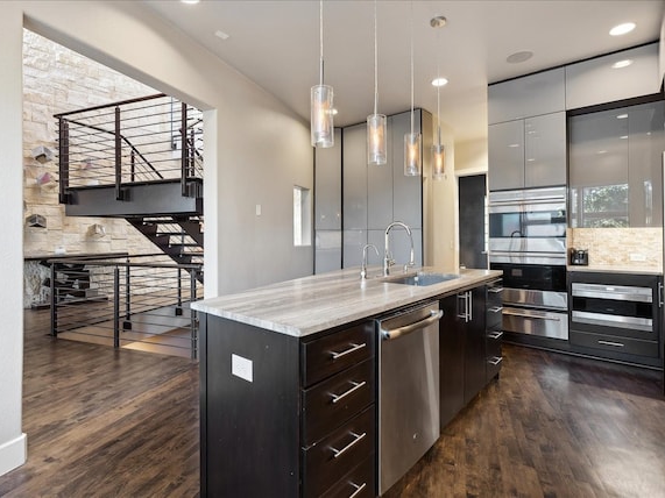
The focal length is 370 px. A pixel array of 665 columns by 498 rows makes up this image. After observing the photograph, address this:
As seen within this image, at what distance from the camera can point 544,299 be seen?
3.97m

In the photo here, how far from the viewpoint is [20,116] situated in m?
2.05

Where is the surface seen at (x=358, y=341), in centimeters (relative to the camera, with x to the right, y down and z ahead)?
(11, 39, 155)

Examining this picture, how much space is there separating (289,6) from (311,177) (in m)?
3.20

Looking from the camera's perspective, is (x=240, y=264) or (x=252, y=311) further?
(x=240, y=264)

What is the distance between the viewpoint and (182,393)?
287cm

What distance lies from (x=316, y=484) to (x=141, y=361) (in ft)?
9.86

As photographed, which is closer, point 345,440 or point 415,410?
point 345,440

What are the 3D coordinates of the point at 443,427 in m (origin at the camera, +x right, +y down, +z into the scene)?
(0.66, 1.07, 2.23)

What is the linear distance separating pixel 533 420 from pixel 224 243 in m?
3.13

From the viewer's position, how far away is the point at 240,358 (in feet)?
4.83

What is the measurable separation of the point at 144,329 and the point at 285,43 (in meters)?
4.30

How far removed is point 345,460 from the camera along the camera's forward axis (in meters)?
1.46

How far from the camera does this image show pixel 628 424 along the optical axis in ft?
7.91

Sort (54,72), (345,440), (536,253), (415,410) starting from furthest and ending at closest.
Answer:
(54,72)
(536,253)
(415,410)
(345,440)

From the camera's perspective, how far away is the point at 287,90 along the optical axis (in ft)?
15.5

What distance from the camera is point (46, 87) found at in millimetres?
6386

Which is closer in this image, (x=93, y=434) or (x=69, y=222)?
(x=93, y=434)

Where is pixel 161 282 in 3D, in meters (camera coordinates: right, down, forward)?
(-3.82, 0.74, 8.23)

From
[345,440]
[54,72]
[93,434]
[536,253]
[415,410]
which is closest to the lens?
[345,440]

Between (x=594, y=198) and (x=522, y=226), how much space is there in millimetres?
742

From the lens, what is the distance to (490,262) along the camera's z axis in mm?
4387

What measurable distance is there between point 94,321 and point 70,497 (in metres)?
4.36
